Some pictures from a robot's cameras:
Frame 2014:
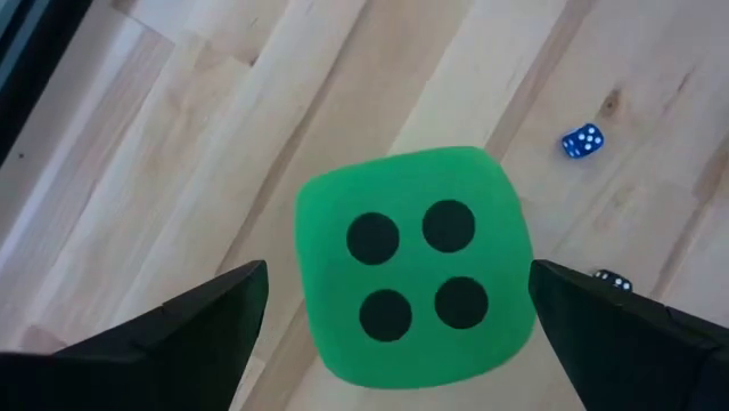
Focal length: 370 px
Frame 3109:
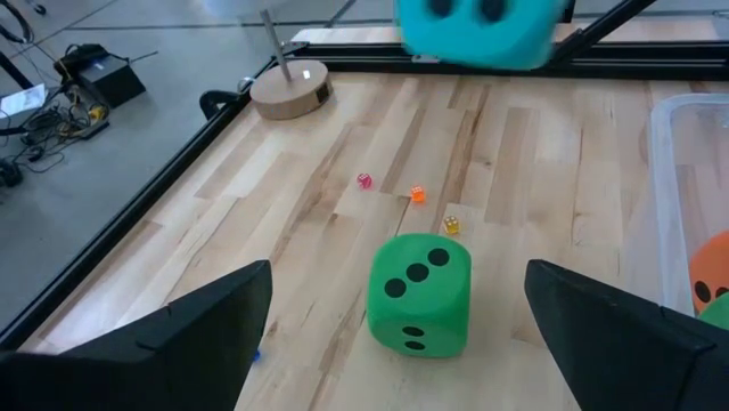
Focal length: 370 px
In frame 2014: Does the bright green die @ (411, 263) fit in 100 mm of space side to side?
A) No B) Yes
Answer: B
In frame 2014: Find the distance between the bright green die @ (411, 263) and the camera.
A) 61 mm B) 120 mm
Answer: B
